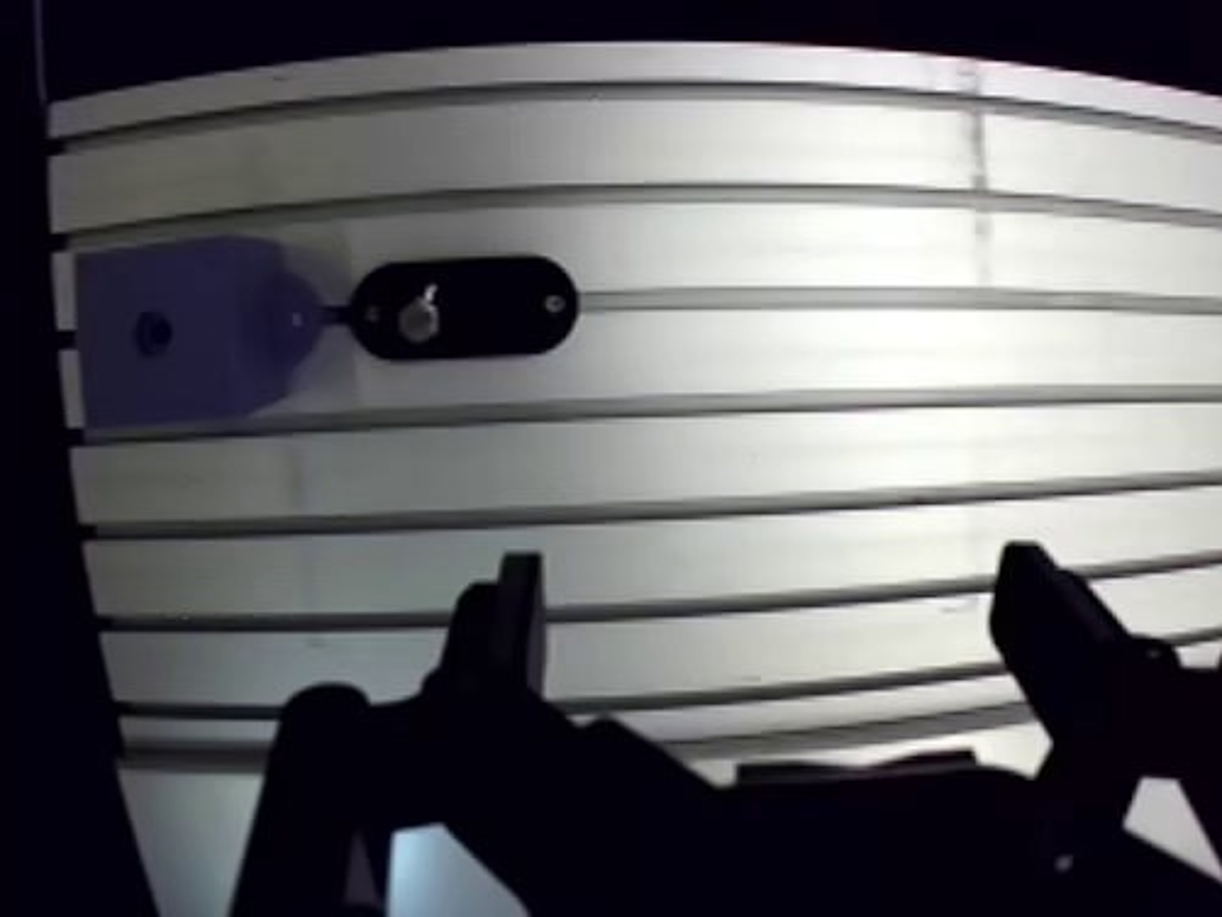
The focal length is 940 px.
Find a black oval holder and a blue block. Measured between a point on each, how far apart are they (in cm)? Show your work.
Black oval holder: pixel (493, 308), depth ~ 41.5 cm
Blue block: pixel (186, 332), depth ~ 35.2 cm
Difference in the image plane ~ 12.1 cm
Depth difference = 41.5 - 35.2 = 6.3 cm
Straight-line distance = sqrt(difference in the image plane**2 + depth difference**2) = sqrt(12.1**2 + 6.3**2) = 13.6 cm
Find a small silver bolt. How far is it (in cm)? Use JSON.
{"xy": [415, 308], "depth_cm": 37.4}
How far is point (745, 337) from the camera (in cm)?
43.7
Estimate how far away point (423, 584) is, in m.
0.449
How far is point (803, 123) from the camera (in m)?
0.419
